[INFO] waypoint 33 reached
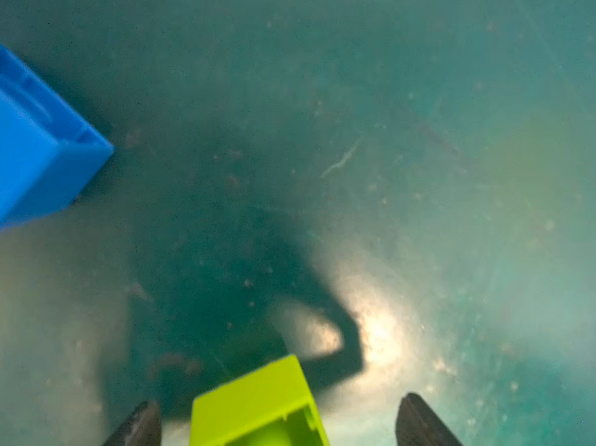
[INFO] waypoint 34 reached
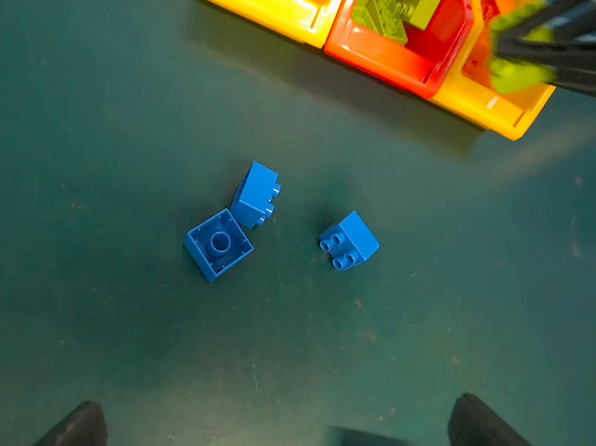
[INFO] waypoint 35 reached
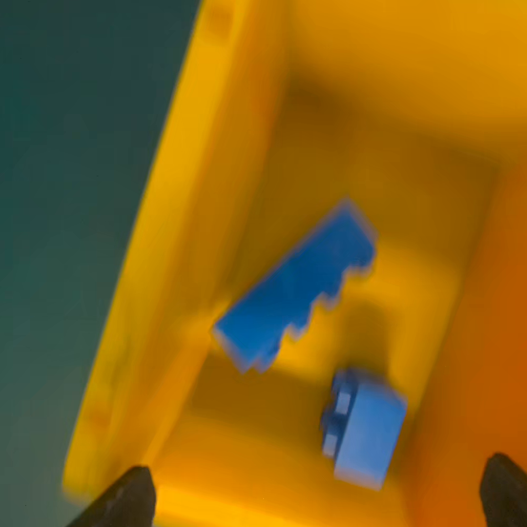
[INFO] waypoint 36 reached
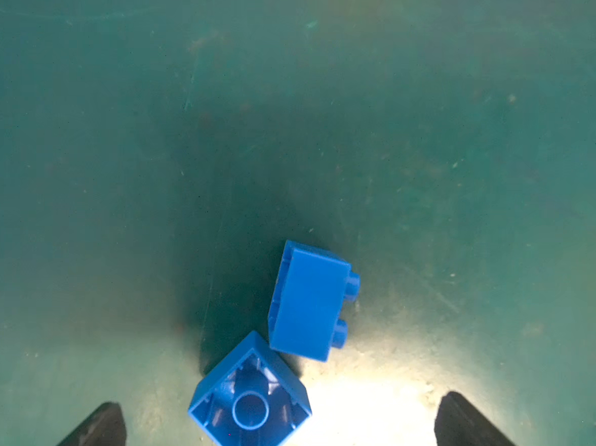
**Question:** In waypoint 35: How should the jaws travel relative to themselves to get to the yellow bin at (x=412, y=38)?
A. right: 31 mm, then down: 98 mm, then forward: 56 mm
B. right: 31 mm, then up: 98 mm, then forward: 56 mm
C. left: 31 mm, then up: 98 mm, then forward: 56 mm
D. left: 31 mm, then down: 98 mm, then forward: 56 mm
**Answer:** B

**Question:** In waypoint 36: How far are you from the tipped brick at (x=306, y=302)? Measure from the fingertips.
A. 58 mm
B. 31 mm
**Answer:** B

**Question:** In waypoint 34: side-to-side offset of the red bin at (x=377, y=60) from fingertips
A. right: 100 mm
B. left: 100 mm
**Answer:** A

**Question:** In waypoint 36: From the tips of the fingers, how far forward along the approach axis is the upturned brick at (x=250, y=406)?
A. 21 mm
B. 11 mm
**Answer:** A

